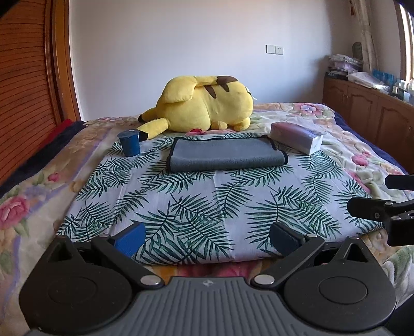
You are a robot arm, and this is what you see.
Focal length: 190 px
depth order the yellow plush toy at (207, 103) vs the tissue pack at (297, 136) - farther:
the yellow plush toy
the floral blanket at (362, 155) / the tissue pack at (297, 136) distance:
33.0 cm
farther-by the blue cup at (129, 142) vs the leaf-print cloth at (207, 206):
16.4 cm
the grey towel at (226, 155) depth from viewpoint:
48.7 cm
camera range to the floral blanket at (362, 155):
56.2 cm
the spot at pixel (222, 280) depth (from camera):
6.0 cm
